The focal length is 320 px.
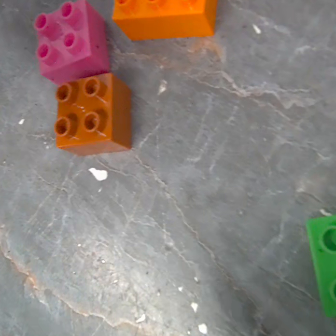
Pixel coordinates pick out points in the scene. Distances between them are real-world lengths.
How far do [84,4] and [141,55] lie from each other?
0.037 m

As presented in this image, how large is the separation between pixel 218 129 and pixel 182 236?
50mm

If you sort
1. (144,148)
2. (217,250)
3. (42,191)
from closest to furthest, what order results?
(217,250) < (144,148) < (42,191)

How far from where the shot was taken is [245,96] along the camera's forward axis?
151 millimetres

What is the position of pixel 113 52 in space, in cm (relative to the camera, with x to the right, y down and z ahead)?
(-3.0, -6.0, 18.5)

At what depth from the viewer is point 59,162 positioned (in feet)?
0.614

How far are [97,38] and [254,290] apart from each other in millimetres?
141

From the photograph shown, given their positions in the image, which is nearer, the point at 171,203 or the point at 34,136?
the point at 171,203

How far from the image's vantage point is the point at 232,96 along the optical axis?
15.3 centimetres

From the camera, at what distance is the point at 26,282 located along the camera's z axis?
0.183 metres

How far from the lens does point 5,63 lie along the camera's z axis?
0.216m

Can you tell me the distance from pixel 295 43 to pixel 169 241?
104mm

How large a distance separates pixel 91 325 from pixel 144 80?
0.120 metres

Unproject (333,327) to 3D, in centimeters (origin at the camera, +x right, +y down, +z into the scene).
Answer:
(6.5, 5.9, 12.2)

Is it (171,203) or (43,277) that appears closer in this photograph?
(171,203)

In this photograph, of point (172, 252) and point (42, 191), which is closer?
point (172, 252)

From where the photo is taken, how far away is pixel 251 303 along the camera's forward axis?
0.135 metres

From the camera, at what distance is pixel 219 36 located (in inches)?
6.35

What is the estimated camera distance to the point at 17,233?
190 mm

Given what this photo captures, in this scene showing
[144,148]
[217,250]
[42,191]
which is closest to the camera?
[217,250]

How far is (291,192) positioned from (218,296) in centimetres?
5.3

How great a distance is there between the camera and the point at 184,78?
0.542ft

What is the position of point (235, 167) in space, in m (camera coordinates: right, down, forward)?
(0.032, 0.000, 0.147)
